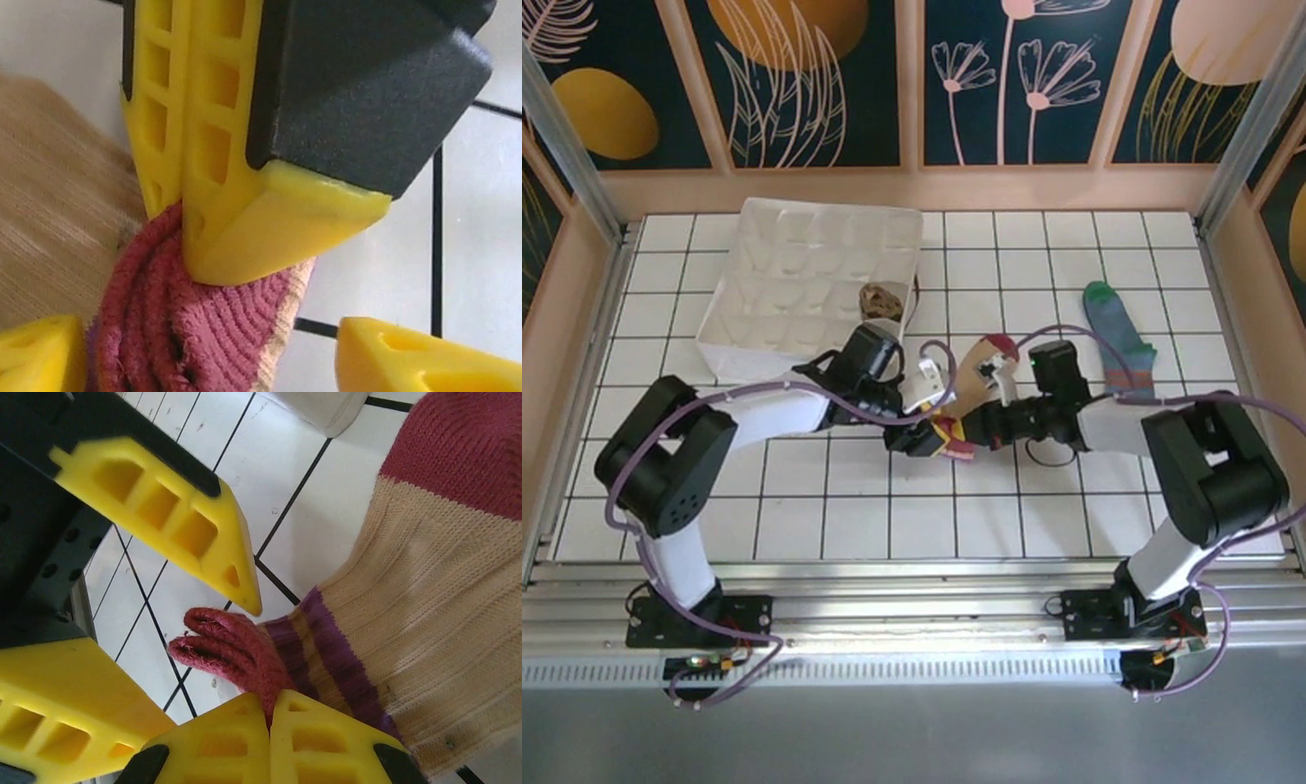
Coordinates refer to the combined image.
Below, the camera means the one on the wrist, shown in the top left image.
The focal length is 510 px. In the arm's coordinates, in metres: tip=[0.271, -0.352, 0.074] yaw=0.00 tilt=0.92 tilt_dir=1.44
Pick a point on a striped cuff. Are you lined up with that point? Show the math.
Striped cuff: pixel (180, 347)
Spot straight below the gripper: (210, 342)
Gap right in the picture ≈ -0.006 m
Gap up in the picture ≈ -0.001 m
Picture right, in the arm's axes = (cos(yaw), sin(yaw)) = (cos(0.00), sin(0.00)) = (1.000, 0.000)
Picture up, in the arm's axes = (-sin(yaw), cos(yaw)) = (0.000, 1.000)
Move = gap right × picture right + gap up × picture up = -0.006 × (1.000, 0.000) + (-0.001) × (0.000, 1.000) = (-0.006, -0.001) m
Goal = tip + move = (0.271, -0.352) + (-0.006, -0.001) = (0.265, -0.353) m
Length of the move = √((-0.006)² + (-0.001)²) = 0.006 m
Lined up (within 0.02 m)? 0.006 < 0.02, so yes
